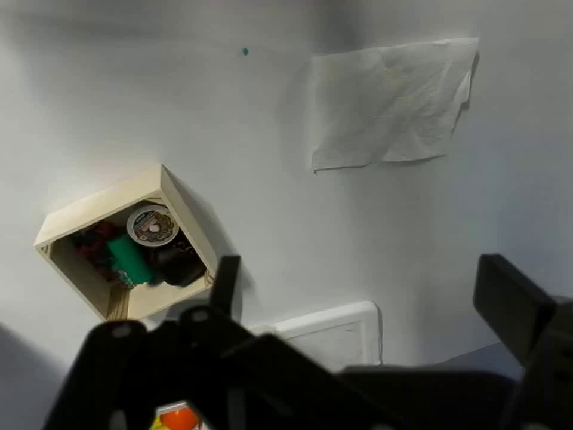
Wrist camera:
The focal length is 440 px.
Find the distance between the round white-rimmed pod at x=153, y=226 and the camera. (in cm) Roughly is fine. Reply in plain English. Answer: Looks like 44 cm.
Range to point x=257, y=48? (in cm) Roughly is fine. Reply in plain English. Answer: Its depth is about 43 cm.
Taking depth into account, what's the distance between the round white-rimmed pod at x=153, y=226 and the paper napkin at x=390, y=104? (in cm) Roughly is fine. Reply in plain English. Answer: About 29 cm, straight-line.
